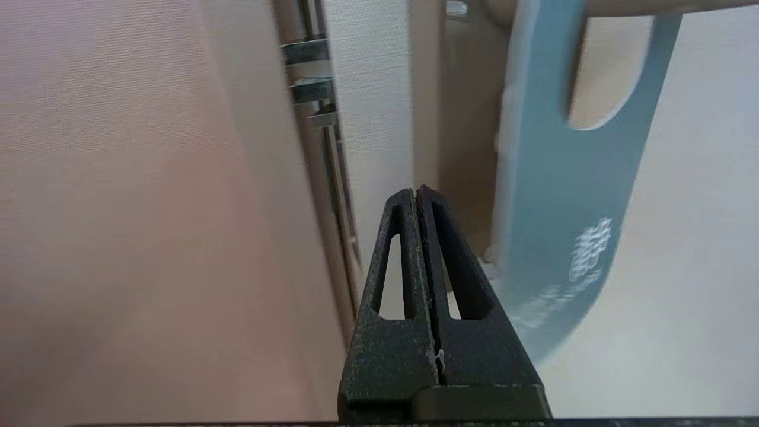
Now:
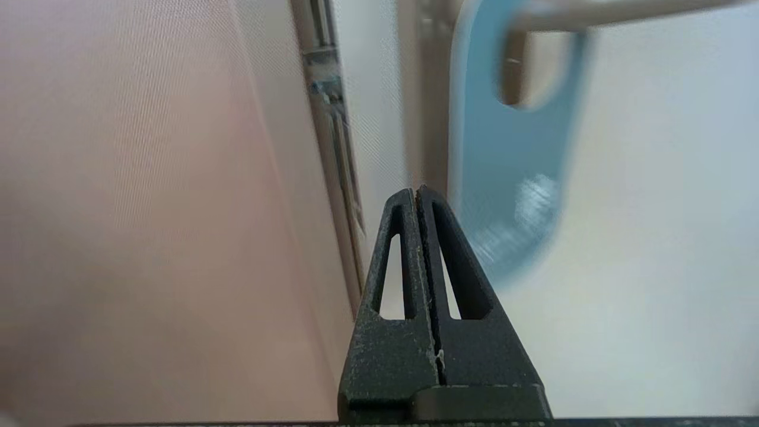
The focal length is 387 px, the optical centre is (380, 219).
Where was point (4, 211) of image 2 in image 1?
out of view
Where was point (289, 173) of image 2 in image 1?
[270, 195]
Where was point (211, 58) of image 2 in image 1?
[165, 51]
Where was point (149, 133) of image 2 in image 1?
[90, 146]
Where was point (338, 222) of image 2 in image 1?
[330, 253]
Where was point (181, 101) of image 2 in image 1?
[130, 107]
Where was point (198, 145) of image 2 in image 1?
[155, 162]
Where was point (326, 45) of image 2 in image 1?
[314, 36]
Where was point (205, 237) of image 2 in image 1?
[168, 271]
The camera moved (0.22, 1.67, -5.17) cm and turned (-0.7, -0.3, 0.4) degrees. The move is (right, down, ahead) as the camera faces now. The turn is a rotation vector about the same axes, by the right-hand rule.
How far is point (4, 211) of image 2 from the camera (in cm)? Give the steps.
In image 1: out of view, so can't triangulate
Estimated depth ≈ 25.5 cm
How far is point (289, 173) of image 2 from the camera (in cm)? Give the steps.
In image 1: (270, 195)
Lens distortion: small
With the camera's turn undone = (270, 195) rotated by (0.7, 0.3, -0.4) degrees = (272, 191)
Disparity in y = 191 - 173 = 18 px
Pixels from centre = 191 - 219 = -28 px
Depth = (focal length * move down - pixels from centre * move ahead) / disparity = (387 * 1.67 - (-28) * (-5.17)) / 18 = (646.29 - 144.76) / 18 = 501.53 / 18 = 27.9 cm
